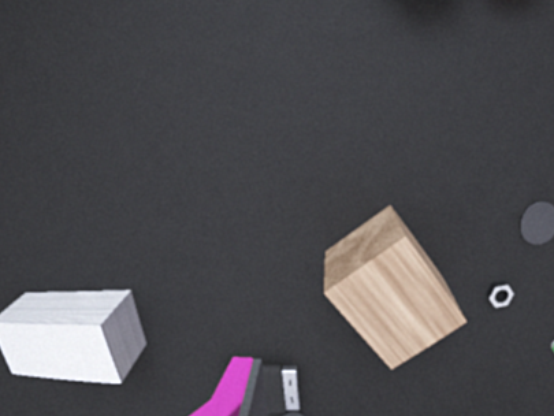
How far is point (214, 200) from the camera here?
8.53 inches

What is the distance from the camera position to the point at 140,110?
208mm

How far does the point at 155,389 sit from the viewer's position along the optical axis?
0.849 ft

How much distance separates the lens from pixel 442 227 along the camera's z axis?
0.674ft

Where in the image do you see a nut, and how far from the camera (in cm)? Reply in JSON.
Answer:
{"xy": [502, 297], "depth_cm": 20.9}

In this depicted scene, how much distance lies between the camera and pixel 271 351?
0.238 meters

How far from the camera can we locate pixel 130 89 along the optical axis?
0.675 ft

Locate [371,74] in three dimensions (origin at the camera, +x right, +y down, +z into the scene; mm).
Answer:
(43, -64, 190)

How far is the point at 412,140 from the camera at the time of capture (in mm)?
196

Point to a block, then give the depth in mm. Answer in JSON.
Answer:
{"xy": [390, 289], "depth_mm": 168}

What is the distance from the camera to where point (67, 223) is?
0.760 ft

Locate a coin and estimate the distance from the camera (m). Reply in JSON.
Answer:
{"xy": [539, 222], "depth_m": 0.195}

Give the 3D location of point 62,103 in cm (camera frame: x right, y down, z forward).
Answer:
(-12.1, -6.0, 21.2)

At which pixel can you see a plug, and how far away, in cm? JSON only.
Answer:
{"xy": [279, 386], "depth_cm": 23.4}
